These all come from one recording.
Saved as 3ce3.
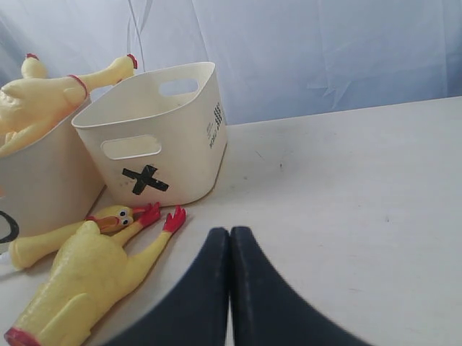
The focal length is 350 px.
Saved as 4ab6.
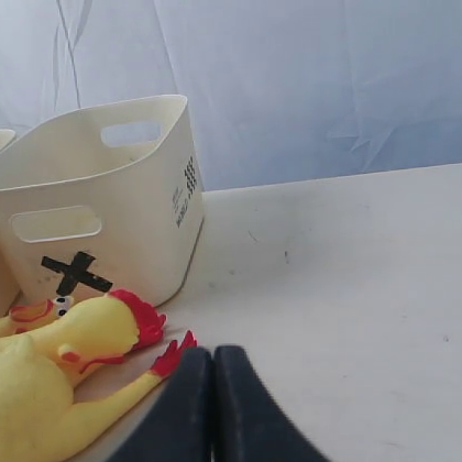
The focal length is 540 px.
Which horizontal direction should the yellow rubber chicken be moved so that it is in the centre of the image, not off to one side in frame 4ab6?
right
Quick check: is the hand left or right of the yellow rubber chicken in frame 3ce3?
right
